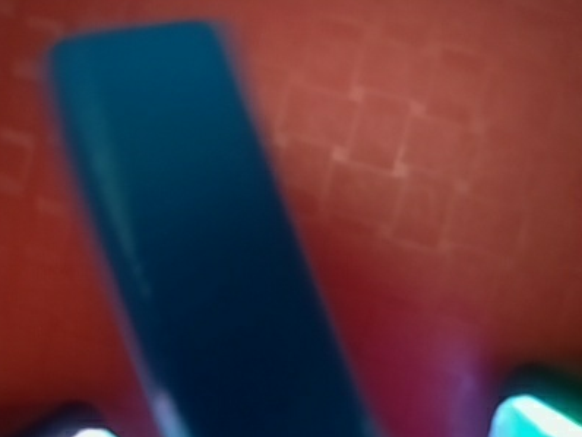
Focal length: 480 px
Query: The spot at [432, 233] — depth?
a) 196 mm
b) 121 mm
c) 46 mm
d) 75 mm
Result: d
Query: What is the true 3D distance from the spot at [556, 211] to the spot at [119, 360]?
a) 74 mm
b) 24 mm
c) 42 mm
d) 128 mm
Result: a
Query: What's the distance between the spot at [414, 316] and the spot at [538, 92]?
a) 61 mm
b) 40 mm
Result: b
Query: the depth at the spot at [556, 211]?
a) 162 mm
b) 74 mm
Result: b
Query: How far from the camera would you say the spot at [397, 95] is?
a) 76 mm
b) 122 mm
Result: a
